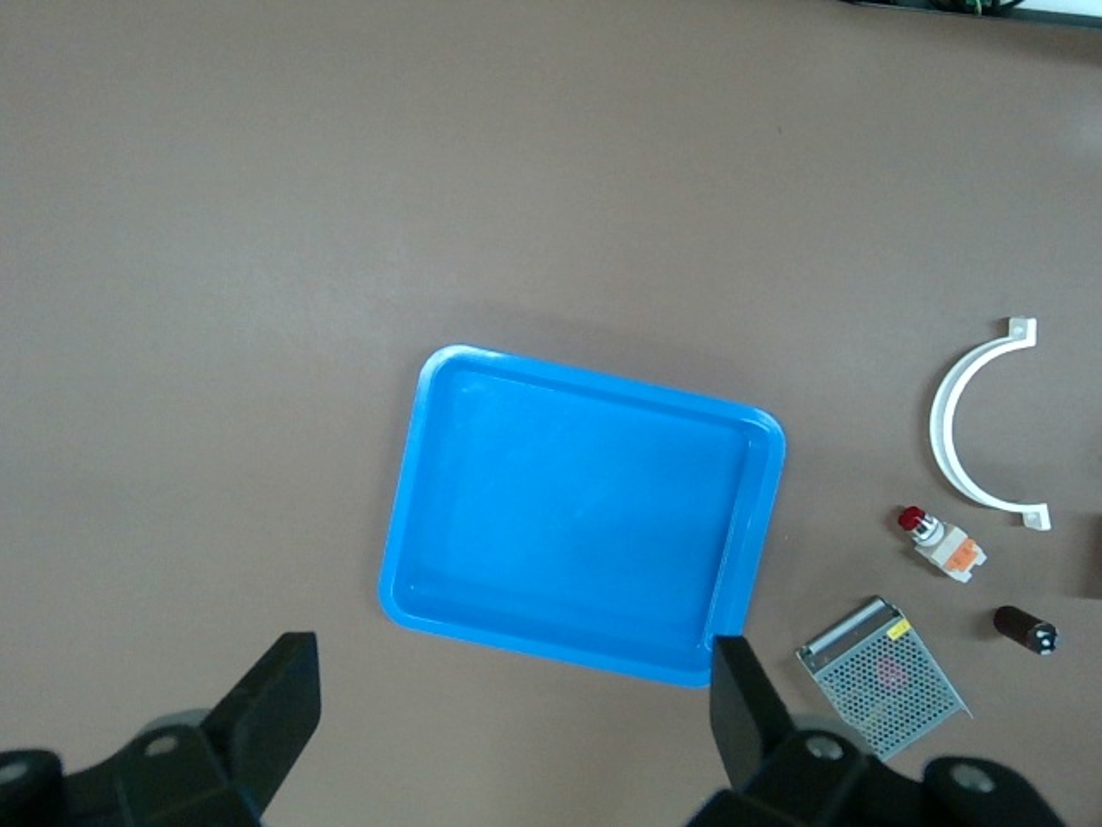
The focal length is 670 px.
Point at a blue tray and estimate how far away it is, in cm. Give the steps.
Pixel: (579, 521)
Edges: (399, 479), (760, 554)
Size in the image = sqrt((760 - 399)^2 + (554 - 479)^2) = 369 px
Physical size: about 33.3 cm
Distance from the camera = focal length * physical size / size in the image = 670 * 33.3 / 369 = 60.5 cm
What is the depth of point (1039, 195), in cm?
61.6
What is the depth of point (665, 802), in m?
0.654
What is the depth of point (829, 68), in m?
0.605
